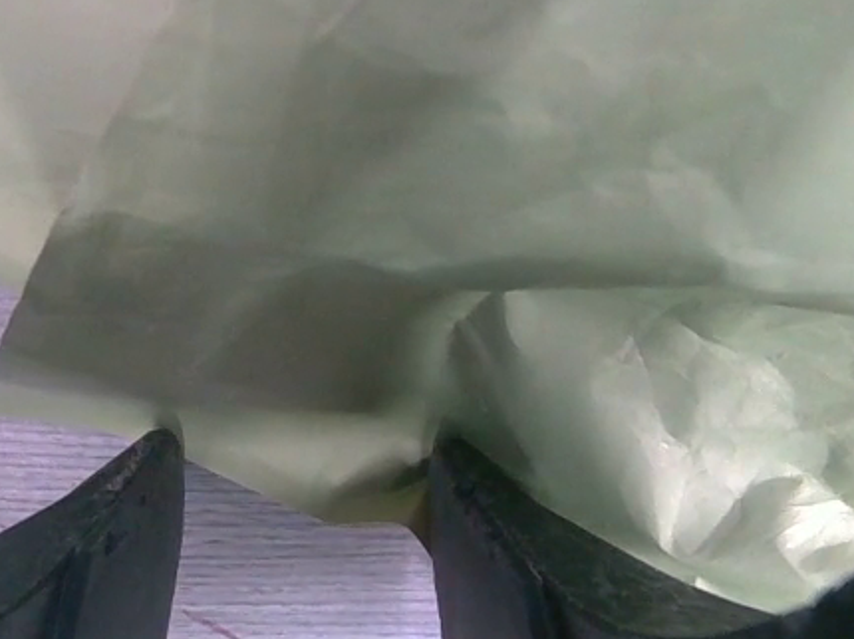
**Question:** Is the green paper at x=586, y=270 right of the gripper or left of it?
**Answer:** right

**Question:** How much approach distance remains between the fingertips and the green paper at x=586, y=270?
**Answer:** about 0.026 metres

